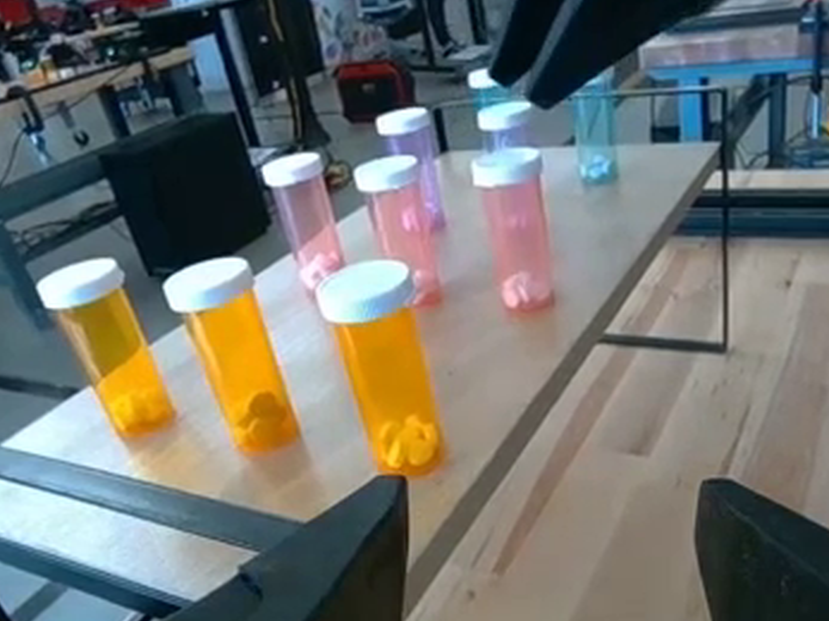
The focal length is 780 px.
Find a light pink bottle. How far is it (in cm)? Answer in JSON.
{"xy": [388, 180], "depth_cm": 32.5}
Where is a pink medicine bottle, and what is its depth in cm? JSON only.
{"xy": [404, 125], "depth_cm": 40.2}
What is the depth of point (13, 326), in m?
3.08
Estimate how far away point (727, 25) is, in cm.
167.2
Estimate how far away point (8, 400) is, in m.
2.51
